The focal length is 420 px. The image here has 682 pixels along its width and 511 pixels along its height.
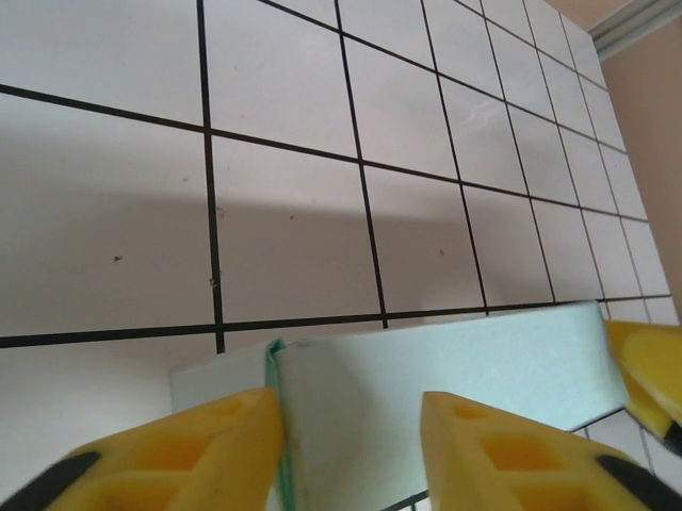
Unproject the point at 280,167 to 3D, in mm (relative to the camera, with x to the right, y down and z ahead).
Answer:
(-32, -50, 235)

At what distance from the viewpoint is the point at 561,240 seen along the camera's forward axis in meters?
0.403

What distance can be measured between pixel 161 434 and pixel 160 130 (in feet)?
0.549

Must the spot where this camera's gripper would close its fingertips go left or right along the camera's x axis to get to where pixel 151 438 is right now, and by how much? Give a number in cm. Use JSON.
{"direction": "left", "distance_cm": 3.3}

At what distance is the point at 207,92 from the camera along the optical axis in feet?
0.722

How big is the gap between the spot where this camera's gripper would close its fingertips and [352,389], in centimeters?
0.8

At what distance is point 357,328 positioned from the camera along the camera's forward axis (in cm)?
23.6

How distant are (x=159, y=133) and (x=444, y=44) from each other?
0.283m

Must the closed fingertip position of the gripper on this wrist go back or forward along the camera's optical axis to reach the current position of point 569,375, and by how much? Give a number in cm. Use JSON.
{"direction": "forward", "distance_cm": 5.8}

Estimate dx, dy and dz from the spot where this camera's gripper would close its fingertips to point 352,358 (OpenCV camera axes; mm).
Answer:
(2, -9, 10)

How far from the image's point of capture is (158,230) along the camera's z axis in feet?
0.615

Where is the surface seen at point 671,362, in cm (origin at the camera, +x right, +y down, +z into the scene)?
(12.1, 3.8, 15.1)

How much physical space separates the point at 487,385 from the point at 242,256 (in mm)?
128

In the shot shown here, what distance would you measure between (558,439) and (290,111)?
22.5 centimetres

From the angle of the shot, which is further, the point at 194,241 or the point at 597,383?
the point at 194,241

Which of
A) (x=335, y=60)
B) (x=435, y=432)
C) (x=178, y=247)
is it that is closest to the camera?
(x=435, y=432)

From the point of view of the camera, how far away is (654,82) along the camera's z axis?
61.5cm

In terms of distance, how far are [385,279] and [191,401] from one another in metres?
0.137

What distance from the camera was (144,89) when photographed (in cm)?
20.1

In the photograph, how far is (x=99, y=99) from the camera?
0.615 feet

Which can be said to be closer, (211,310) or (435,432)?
(435,432)

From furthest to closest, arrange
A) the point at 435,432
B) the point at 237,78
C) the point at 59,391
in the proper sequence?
1. the point at 237,78
2. the point at 59,391
3. the point at 435,432

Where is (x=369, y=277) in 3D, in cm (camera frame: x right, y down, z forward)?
(1.8, 1.2, 25.1)

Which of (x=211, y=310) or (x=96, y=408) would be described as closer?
(x=96, y=408)

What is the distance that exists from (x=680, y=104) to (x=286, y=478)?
0.750 m

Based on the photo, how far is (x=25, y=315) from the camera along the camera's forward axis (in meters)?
0.152

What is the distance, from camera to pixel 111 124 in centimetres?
18.8
